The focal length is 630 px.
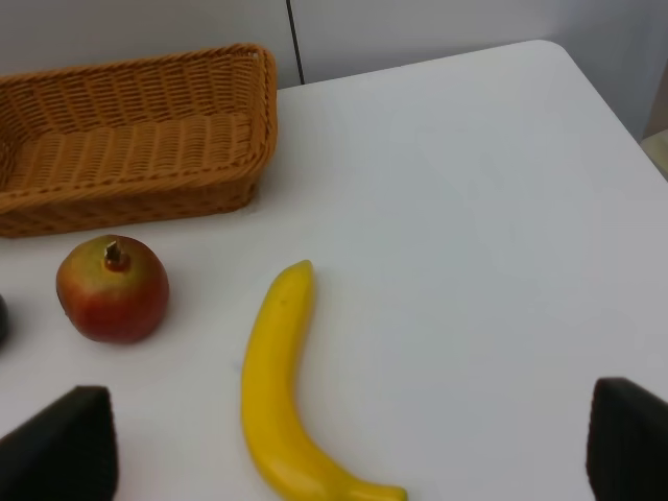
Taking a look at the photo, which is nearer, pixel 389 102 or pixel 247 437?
pixel 247 437

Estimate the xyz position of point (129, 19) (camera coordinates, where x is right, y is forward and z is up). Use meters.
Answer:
(-0.192, 0.604, 0.224)

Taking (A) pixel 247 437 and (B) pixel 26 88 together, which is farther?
(B) pixel 26 88

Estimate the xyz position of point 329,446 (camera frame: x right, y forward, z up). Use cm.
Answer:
(-0.1, 38.7, -11.7)

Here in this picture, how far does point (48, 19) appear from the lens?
59.7 centimetres

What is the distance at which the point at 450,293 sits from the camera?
455mm

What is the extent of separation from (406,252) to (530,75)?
10.20 inches

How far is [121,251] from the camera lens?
16.58 inches

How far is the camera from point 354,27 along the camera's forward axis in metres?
0.628

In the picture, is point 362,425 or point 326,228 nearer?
point 362,425

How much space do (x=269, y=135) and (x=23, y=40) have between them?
289mm

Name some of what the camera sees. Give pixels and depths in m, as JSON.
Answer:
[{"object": "banana", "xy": [277, 387], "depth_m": 0.393}, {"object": "orange basket", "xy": [137, 192], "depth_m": 0.479}, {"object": "red fruit", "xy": [113, 291], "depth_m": 0.412}]

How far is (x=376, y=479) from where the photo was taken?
37.0 cm

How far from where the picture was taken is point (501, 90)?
61.1 cm

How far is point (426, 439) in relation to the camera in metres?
0.383

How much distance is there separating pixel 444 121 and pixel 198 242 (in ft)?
0.833

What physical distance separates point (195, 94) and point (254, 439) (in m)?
0.379

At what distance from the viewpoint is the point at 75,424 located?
102 millimetres
